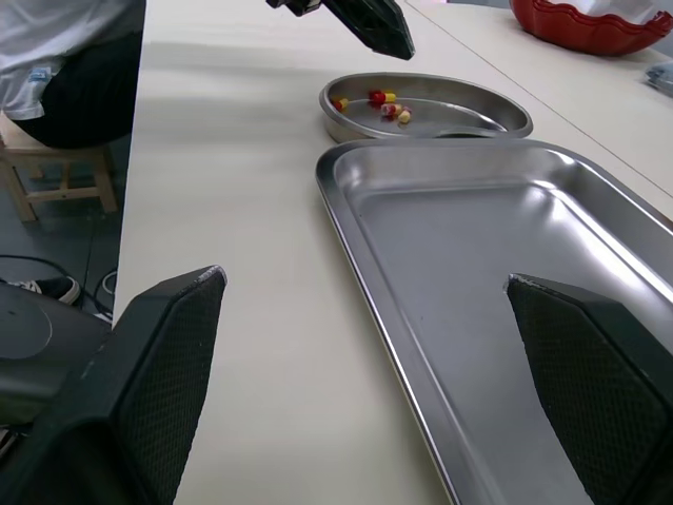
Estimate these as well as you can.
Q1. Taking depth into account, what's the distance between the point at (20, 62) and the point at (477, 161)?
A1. approx. 92.9 cm

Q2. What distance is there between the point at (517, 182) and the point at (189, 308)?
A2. approx. 28.0 cm

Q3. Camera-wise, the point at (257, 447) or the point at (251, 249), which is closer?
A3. the point at (257, 447)

